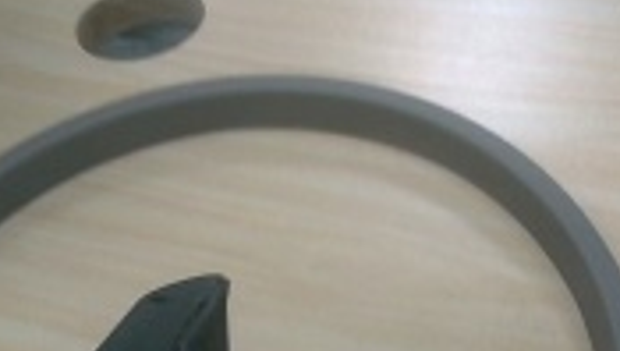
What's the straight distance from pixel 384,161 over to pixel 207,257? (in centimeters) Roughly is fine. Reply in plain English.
Around 6cm.
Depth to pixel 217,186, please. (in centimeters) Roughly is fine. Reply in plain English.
Somewhere near 25cm.
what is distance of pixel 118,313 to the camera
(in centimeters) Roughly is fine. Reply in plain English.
About 22cm.
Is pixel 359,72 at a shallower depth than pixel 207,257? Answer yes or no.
no
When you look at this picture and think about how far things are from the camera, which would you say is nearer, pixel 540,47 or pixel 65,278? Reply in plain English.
Closer: pixel 65,278
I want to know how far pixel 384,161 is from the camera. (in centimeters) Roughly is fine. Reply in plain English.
25cm, roughly.
